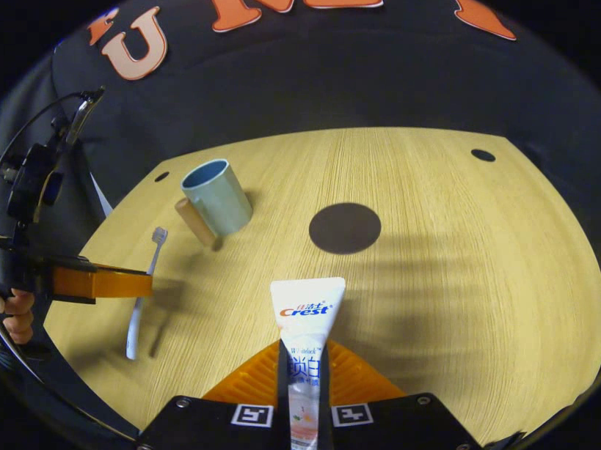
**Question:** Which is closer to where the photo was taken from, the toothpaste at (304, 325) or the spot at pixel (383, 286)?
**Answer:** That would be the toothpaste at (304, 325).

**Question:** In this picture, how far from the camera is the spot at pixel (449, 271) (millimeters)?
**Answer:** About 231 millimeters.

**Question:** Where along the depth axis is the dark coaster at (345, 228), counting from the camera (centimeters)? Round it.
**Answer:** Maybe 32 centimeters.

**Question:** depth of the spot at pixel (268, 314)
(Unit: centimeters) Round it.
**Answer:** 25 centimeters or so.

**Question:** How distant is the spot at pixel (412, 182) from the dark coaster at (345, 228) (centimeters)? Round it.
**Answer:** About 16 centimeters, straight-line.

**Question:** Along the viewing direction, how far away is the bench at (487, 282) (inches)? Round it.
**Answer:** The bench at (487, 282) sits about 8 inches away.

